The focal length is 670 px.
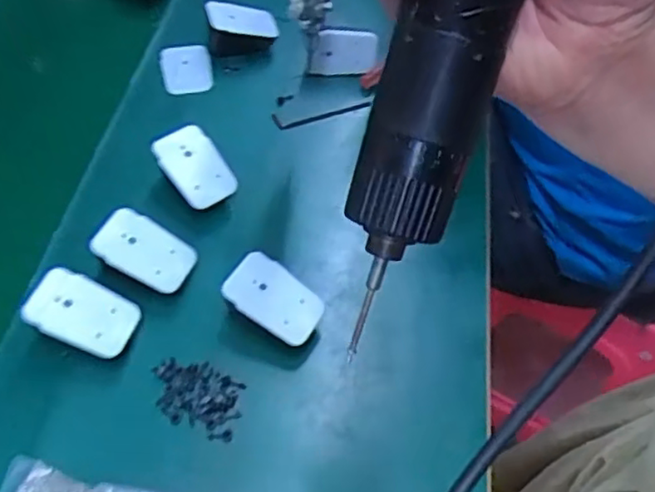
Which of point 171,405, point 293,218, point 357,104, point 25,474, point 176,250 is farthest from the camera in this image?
point 357,104

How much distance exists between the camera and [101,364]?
461 mm

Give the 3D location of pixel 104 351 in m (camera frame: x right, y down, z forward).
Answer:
(-0.153, 0.072, 0.455)

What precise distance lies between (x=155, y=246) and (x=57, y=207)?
1.914 feet

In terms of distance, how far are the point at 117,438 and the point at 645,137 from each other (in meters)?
0.362

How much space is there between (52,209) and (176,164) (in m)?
0.547

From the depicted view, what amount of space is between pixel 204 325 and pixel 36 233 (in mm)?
633

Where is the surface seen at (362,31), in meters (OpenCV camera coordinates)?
(0.035, -0.212, 0.659)

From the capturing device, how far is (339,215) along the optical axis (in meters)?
0.564

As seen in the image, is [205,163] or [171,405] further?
[205,163]

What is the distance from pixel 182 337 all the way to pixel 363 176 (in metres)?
0.306

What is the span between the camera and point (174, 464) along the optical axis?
1.432ft

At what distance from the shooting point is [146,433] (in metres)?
0.444

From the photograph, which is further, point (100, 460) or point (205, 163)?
point (205, 163)

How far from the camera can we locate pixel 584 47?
21.1cm

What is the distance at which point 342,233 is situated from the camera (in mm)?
552

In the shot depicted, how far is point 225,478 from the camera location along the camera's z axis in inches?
17.14

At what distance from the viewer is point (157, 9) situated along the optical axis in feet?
2.477

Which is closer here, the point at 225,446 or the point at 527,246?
the point at 225,446

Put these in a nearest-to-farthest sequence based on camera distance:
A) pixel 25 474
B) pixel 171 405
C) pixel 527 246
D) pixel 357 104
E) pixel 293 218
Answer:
pixel 25 474 < pixel 171 405 < pixel 293 218 < pixel 357 104 < pixel 527 246

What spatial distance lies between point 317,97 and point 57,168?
503 mm

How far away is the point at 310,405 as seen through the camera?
1.526 feet

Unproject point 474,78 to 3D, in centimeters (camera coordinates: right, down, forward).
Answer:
(4.4, -5.0, 20.0)
